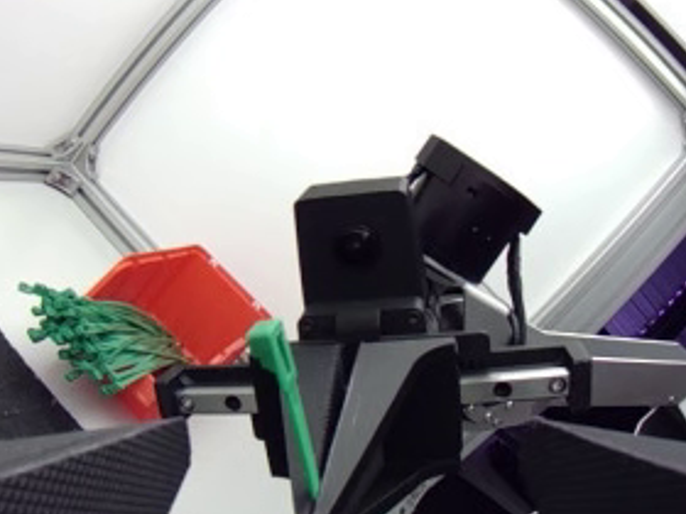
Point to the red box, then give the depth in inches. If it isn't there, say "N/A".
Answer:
<170, 290>, 27.3 inches
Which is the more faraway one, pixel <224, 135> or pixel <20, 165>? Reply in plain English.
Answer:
Pixel <224, 135> is more distant.
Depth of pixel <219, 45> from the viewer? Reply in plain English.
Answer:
Close to 31.6 inches.
